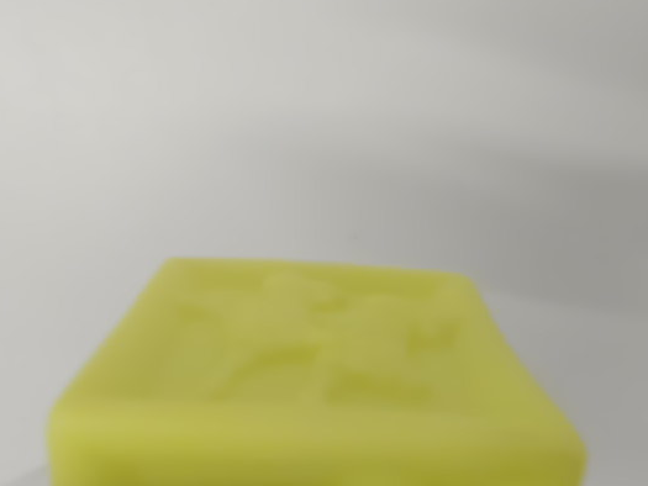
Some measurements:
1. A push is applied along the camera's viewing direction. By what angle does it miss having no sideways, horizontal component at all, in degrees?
15°
